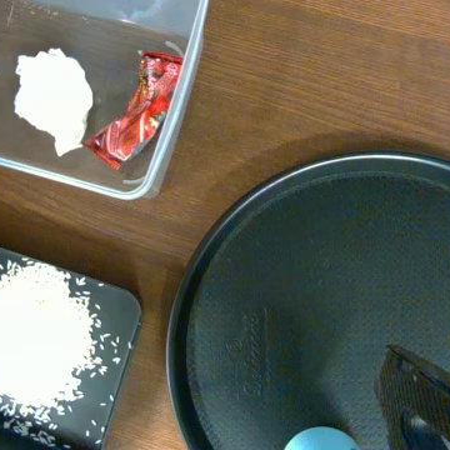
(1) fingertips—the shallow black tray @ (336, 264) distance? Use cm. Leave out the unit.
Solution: 31.0
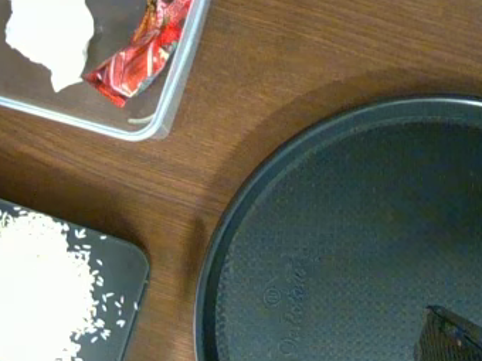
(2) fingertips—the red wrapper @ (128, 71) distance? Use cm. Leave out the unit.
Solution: 30.8
